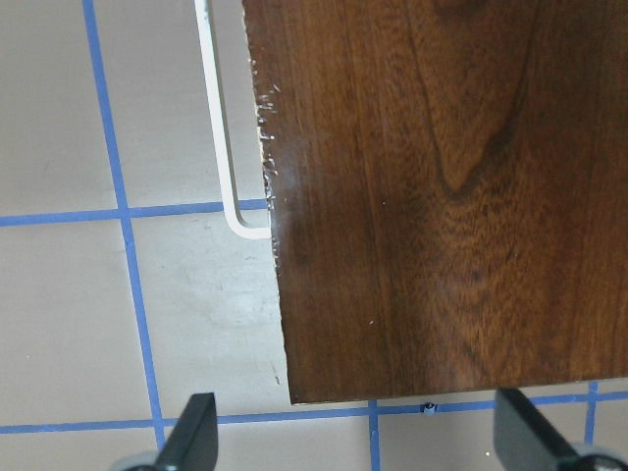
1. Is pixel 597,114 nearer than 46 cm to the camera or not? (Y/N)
Y
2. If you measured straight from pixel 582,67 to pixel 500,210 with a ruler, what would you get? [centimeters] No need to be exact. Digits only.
8
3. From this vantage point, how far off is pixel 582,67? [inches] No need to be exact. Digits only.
9
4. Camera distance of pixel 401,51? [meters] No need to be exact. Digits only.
0.23
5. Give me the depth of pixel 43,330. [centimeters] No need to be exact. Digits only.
49
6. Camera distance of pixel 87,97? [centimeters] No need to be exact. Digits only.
43
